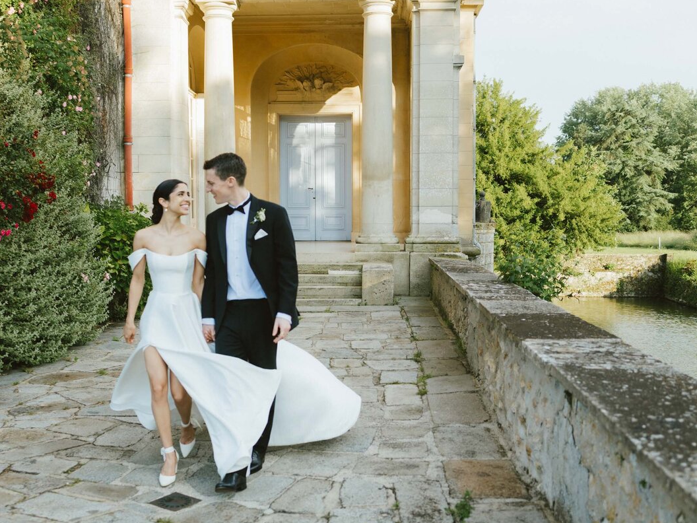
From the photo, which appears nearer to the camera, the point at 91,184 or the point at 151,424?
the point at 151,424

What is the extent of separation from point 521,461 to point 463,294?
310 centimetres

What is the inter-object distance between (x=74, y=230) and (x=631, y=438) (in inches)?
245

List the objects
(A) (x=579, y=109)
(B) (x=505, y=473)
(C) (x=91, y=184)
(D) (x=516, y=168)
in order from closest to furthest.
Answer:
1. (B) (x=505, y=473)
2. (C) (x=91, y=184)
3. (D) (x=516, y=168)
4. (A) (x=579, y=109)

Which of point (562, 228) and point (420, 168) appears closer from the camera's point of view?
point (420, 168)

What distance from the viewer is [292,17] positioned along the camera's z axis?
46.0 ft

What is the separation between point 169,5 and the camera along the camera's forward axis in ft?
36.0

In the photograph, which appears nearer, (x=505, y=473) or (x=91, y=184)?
(x=505, y=473)

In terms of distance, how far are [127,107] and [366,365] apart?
6.45 m

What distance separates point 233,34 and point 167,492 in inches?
484

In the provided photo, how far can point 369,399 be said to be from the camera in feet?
17.9

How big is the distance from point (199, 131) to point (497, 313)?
10337mm

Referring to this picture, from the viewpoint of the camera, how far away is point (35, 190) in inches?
255

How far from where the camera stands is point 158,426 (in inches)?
150

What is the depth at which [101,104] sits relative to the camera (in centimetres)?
1032

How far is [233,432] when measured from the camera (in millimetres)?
3648

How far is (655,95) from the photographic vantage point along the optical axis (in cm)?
5272

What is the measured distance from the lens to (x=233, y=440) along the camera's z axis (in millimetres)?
3642

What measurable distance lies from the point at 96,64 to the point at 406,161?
20.4ft

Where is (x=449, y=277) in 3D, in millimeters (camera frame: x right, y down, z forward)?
(1101, 177, 8147)

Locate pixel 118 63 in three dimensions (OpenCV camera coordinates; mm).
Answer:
(-3395, -2918, 10859)

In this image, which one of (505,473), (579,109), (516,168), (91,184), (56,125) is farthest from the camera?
(579,109)

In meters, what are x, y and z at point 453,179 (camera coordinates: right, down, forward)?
(1.60, -1.25, 11.41)
